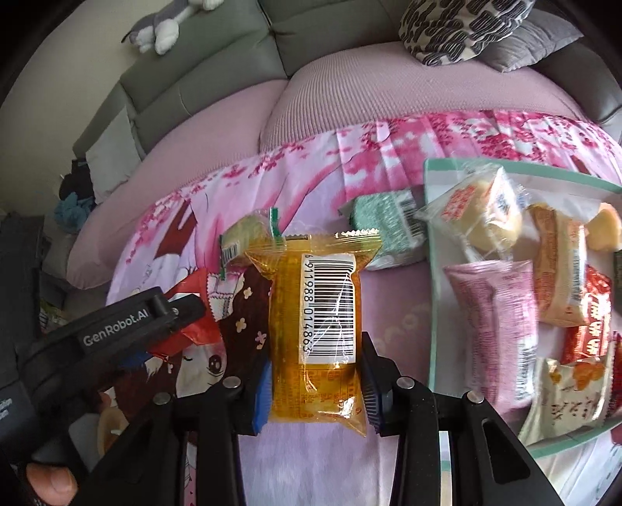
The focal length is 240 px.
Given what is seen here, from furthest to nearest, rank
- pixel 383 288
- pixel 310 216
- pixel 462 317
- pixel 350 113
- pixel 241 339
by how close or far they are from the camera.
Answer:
pixel 350 113 > pixel 310 216 > pixel 241 339 > pixel 383 288 > pixel 462 317

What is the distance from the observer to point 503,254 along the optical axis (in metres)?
0.120

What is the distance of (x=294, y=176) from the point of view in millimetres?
271

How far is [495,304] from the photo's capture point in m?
0.098

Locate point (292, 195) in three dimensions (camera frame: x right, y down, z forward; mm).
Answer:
(-26, -88, 257)

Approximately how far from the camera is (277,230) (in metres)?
0.240

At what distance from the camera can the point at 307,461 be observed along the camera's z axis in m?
0.138

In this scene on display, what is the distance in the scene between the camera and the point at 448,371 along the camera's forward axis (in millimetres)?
129

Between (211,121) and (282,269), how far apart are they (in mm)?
706

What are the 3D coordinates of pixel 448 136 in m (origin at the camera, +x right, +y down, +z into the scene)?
(0.158, -0.164, 0.217)

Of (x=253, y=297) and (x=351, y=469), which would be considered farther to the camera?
(x=253, y=297)

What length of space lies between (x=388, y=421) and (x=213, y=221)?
295 mm

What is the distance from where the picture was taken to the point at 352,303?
0.341 feet

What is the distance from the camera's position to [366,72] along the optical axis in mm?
342

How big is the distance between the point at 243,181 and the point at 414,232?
24.8cm

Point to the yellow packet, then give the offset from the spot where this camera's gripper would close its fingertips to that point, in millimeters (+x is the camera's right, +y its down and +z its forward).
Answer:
[317,330], offset (0, -13, -29)

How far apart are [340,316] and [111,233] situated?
0.857 metres

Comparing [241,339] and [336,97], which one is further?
[336,97]
